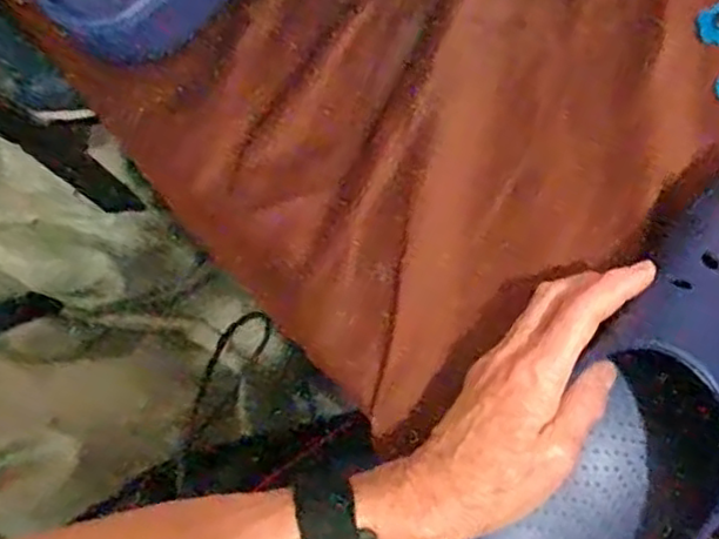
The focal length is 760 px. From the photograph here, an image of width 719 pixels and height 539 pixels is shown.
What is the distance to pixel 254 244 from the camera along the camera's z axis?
3.228 feet

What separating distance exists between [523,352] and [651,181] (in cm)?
15.6

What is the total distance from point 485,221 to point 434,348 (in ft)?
0.26

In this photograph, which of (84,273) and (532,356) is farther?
(84,273)

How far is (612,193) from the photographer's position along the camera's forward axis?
0.43 metres

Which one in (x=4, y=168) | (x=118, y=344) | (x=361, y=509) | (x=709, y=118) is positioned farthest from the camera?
(x=4, y=168)

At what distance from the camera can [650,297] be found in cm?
34.1

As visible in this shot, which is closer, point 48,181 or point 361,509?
point 361,509

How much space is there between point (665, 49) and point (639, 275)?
0.18 metres

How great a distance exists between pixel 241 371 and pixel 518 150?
508 millimetres

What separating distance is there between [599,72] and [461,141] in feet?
0.31

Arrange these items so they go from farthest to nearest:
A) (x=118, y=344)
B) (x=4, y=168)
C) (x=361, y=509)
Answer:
1. (x=4, y=168)
2. (x=118, y=344)
3. (x=361, y=509)

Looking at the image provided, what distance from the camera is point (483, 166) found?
0.45 m

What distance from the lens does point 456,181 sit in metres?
0.45

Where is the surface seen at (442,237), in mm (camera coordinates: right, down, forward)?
(49, -18, 439)

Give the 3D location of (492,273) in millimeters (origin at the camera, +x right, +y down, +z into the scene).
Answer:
(78, 2, 432)

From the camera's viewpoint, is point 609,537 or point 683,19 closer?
point 609,537

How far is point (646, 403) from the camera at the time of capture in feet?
1.25

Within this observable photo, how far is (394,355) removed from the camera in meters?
0.43

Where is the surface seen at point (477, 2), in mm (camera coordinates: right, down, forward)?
(75, -165, 474)

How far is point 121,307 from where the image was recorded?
956 mm

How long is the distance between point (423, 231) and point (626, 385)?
14.4 cm

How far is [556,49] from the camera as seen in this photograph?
455 mm
